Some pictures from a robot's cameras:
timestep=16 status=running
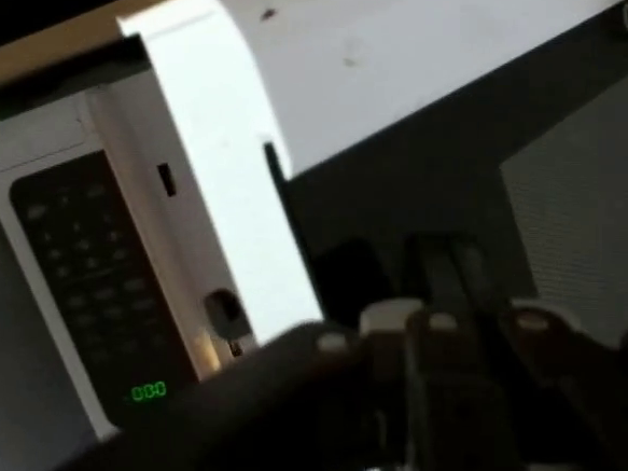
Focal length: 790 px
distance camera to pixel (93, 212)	53.3 centimetres
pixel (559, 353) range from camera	12.1 centimetres
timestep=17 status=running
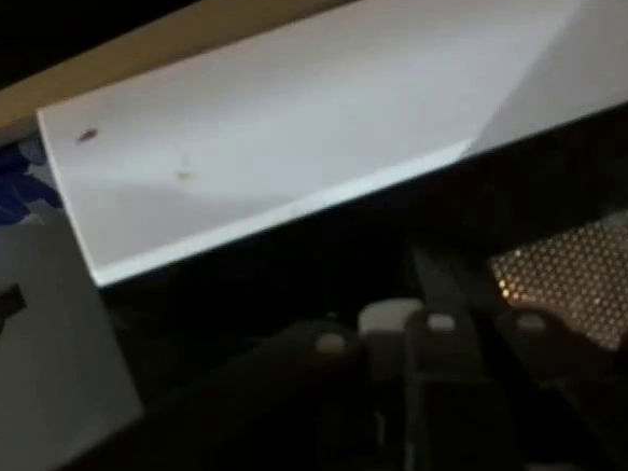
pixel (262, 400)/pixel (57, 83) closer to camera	pixel (262, 400)
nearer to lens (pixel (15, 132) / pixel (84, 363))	pixel (15, 132)
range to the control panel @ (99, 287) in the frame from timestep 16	54.9 centimetres
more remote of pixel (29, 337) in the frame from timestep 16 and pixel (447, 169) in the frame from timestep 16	pixel (29, 337) in the frame from timestep 16
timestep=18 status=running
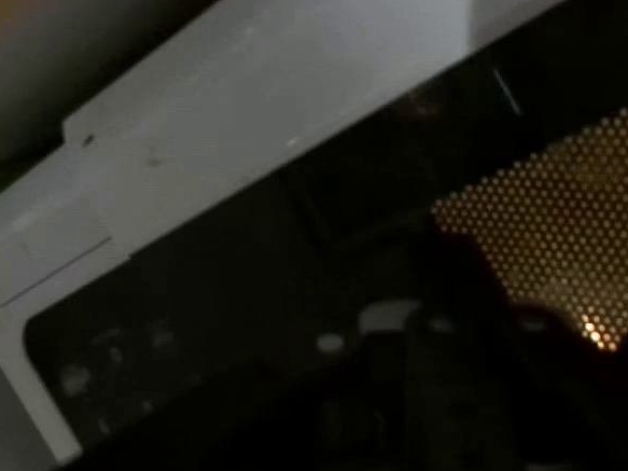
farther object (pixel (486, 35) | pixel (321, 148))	pixel (321, 148)
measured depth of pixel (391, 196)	19.6 centimetres
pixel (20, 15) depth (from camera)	18.3 centimetres
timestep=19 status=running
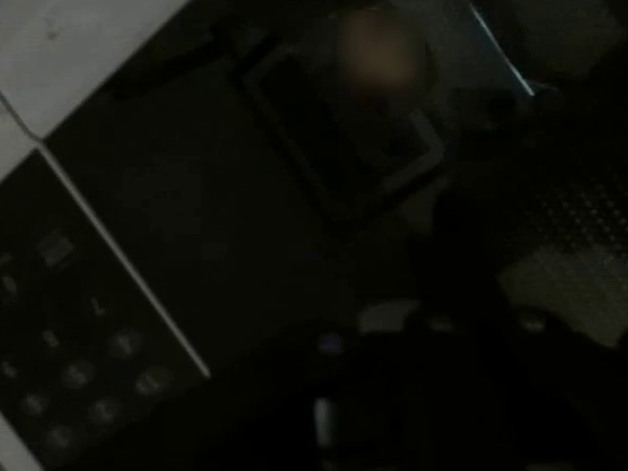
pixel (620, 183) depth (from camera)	17.9 centimetres
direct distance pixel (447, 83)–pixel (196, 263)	8.3 centimetres
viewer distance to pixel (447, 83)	18.0 centimetres
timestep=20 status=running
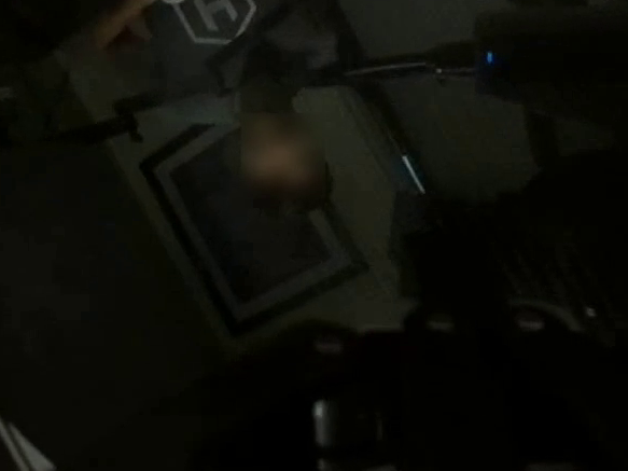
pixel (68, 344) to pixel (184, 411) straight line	13.5 centimetres
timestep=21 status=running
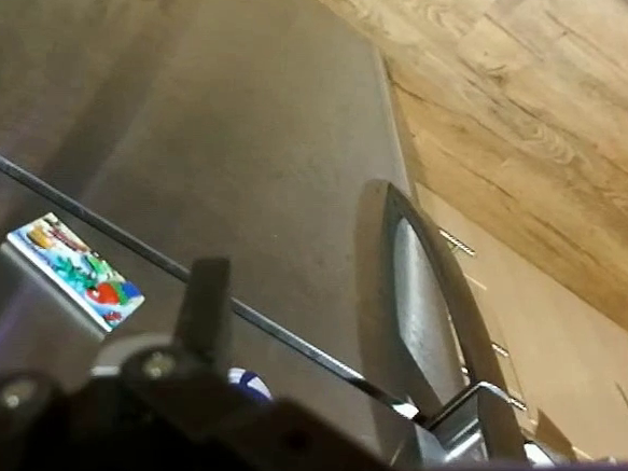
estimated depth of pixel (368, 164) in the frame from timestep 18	19.4 centimetres
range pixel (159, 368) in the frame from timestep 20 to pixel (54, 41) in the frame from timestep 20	9.7 centimetres
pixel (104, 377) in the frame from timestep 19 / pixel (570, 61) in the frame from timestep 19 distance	15.7 centimetres
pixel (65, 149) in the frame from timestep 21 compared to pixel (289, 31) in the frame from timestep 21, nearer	pixel (65, 149) in the frame from timestep 21
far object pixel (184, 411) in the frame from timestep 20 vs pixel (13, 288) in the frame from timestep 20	pixel (13, 288) in the frame from timestep 20
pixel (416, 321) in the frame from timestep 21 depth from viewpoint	76.1 centimetres
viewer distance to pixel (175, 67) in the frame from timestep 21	82.0 centimetres
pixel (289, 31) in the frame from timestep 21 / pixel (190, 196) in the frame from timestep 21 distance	63.2 centimetres
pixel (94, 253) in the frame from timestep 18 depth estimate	23.9 centimetres
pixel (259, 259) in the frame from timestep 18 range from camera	21.7 centimetres
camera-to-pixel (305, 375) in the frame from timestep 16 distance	11.3 centimetres
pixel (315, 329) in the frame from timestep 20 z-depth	12.2 centimetres
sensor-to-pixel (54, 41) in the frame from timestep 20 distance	20.9 centimetres
